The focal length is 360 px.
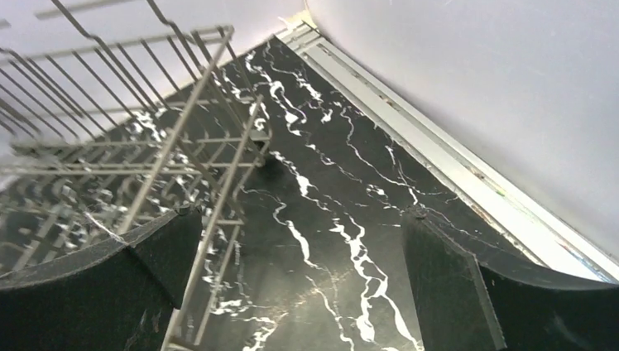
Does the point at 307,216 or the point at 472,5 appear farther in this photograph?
the point at 307,216

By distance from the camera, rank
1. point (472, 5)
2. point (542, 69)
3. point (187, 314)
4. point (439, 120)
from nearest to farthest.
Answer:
point (542, 69) < point (472, 5) < point (187, 314) < point (439, 120)

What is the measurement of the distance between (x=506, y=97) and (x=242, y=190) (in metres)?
0.284

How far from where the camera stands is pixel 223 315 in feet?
1.077

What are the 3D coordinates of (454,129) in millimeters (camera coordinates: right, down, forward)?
(166, -52, 405)

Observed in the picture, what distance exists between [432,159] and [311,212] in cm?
13.8

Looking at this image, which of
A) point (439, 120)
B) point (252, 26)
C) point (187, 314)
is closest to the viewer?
point (187, 314)

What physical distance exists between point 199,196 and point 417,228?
0.341 metres

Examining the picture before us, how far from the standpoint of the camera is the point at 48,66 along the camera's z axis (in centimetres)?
48.9

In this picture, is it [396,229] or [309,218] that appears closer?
[396,229]

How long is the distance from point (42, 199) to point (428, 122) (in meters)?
0.521

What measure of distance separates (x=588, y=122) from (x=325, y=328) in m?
0.256

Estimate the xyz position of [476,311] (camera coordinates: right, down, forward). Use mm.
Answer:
(38, 31, 82)

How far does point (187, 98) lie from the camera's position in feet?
1.811

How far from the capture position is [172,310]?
0.124 metres

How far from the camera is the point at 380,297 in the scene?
0.301 meters

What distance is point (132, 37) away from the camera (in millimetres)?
519

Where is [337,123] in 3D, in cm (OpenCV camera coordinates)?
(3.4, -6.3, 43.6)

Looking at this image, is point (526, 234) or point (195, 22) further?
point (195, 22)

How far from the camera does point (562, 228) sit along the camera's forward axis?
0.297 meters

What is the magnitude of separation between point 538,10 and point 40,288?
30.3 cm

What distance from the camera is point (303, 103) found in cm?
47.3

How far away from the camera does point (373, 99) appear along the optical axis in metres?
0.455
